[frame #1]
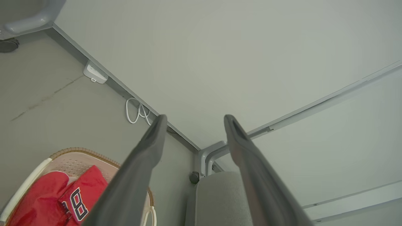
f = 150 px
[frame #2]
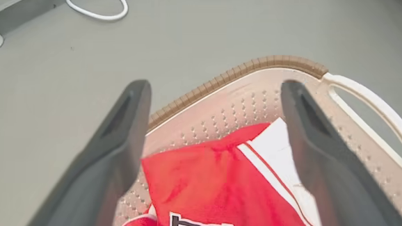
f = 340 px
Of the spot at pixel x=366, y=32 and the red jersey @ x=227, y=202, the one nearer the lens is the red jersey @ x=227, y=202.
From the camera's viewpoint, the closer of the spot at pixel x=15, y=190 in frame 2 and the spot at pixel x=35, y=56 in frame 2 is the spot at pixel x=15, y=190 in frame 2.
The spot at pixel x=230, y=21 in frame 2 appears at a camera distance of 55.4 centimeters.
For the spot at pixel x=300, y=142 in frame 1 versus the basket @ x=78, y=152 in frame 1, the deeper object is the spot at pixel x=300, y=142 in frame 1.
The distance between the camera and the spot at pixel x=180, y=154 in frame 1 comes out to 90.9 centimeters.
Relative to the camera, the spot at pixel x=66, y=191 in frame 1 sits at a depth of 34.4 centimeters.
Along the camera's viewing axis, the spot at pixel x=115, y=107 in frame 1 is 69.3 centimeters out.
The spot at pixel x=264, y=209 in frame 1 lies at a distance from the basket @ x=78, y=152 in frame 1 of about 45.0 centimeters.
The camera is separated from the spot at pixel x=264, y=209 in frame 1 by 5.3 centimeters.
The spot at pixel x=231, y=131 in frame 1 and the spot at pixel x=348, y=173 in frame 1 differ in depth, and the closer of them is the spot at pixel x=231, y=131 in frame 1.
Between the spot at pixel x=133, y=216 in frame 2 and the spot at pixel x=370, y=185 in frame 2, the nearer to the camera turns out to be the spot at pixel x=370, y=185 in frame 2.
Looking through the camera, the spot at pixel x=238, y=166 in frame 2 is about 35.6 centimeters away.
